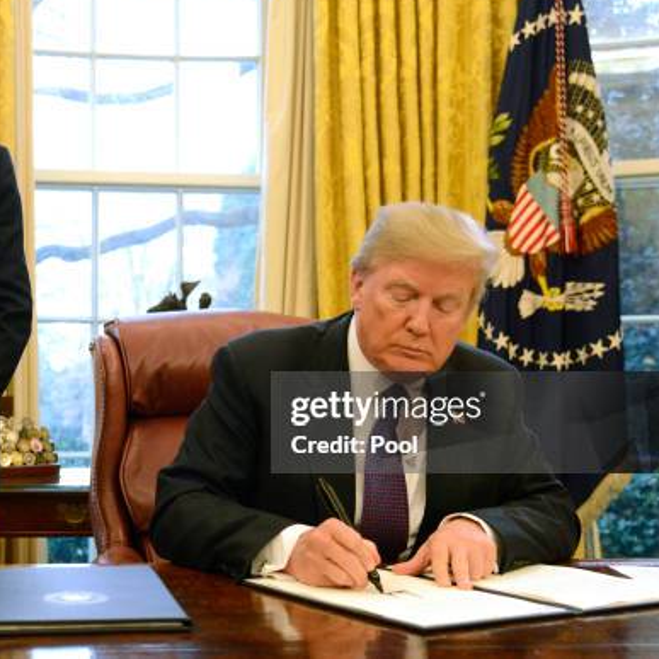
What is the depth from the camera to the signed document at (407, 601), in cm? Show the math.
Opposite edges: (247, 581), (569, 613)
Actual size across the line of sight: about 37.0 cm
Size in pixels = sqrt((569 - 247)^2 + (613 - 581)^2) = 324 px
Focal length: about 1170 px
Distance from the camera = focal length * actual size / size in pixels = 1170 * 37.0 / 324 = 133.6 cm
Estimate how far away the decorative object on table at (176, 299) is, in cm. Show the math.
Opposite edges: (148, 309), (212, 304)
Actual size across the line of sight: about 19.0 cm
Size in pixels = sqrt((212 - 148)^2 + (309 - 304)^2) = 64 px
Distance from the camera = focal length * actual size / size in pixels = 1170 * 19.0 / 64 = 347.3 cm
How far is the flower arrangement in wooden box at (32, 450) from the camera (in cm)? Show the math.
Opposite edges: (28, 418), (28, 483)
Actual size across the line of sight: about 19.2 cm
Size in pixels = 483 - 418 = 65 px
Distance from the camera = focal length * actual size / size in pixels = 1170 * 19.2 / 65 = 345.6 cm
